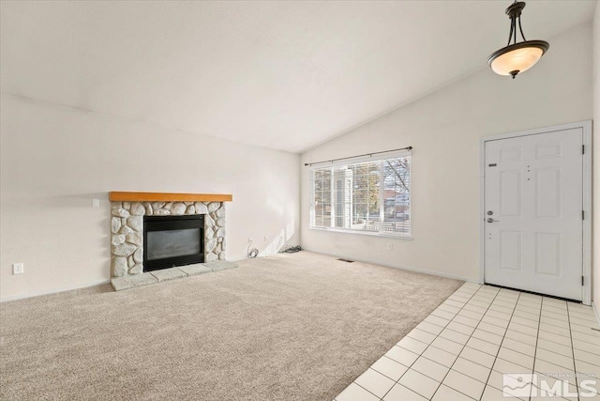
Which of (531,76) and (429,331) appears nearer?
(429,331)

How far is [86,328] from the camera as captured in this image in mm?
2430

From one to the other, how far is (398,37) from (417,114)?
175 cm

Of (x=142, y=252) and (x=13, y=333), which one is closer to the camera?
(x=13, y=333)

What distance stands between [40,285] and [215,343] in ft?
9.40

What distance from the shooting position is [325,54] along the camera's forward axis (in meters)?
3.07

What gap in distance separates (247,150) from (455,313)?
4540 mm

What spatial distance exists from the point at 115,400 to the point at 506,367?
2.63 metres

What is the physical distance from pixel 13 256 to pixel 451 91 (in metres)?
6.45

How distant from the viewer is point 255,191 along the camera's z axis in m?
5.63

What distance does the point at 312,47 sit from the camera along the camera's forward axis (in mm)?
2926

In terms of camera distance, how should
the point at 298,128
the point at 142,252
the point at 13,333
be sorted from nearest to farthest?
1. the point at 13,333
2. the point at 142,252
3. the point at 298,128

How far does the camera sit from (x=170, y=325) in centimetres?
250

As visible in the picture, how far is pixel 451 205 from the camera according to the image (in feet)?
13.2

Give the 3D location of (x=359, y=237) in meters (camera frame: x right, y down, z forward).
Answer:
(1.23, 0.76, 5.27)

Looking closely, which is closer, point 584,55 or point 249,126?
point 584,55

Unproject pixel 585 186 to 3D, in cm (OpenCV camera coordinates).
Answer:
(335, -17, 299)

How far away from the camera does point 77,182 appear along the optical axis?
3.56 metres

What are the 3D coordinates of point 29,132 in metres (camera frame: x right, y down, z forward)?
(-3.44, -0.86, 3.24)

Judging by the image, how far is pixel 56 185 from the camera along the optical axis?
3414 millimetres

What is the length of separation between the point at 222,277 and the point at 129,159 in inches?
93.5

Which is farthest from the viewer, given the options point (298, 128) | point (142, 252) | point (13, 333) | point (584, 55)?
point (298, 128)

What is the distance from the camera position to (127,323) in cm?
253
